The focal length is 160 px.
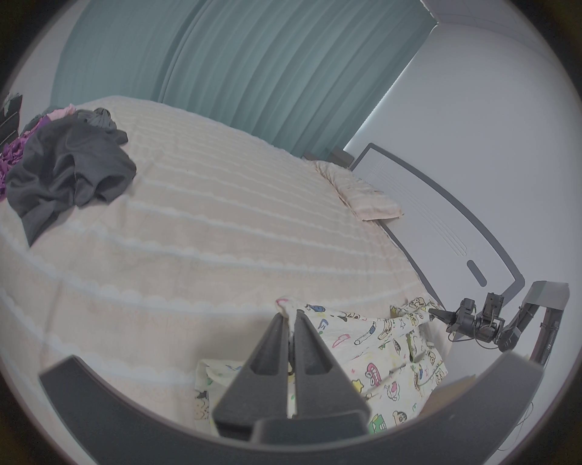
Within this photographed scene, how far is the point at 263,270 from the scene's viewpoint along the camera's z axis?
0.821 ft

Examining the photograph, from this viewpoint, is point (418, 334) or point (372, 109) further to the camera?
point (372, 109)

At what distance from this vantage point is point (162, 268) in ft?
0.528

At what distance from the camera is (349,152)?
144.0 centimetres

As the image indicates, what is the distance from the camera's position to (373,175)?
112.1 centimetres

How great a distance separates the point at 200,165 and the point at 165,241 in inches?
10.83

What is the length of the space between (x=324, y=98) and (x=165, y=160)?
1.443 metres

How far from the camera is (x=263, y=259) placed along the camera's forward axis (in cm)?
26.8

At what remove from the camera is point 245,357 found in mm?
145

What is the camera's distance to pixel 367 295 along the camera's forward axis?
0.348 meters

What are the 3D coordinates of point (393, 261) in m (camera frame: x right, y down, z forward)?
(0.457, 0.127, 0.614)

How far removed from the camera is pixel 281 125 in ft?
3.989

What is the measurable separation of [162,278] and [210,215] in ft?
0.477

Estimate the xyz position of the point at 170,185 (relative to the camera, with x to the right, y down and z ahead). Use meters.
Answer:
(-0.242, -0.095, 0.262)

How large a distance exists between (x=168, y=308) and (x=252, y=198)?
1.010 ft

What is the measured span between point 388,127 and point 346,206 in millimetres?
983

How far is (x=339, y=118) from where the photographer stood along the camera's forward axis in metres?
1.296

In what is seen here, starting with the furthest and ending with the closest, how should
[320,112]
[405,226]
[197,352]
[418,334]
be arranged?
[320,112], [405,226], [418,334], [197,352]

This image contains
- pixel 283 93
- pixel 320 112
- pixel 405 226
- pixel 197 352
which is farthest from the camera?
pixel 320 112

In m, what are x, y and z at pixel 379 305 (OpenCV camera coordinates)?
(0.226, 0.186, 0.344)

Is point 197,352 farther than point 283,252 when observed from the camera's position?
No

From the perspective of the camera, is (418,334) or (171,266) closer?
(171,266)

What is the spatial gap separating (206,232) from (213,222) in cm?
2.8
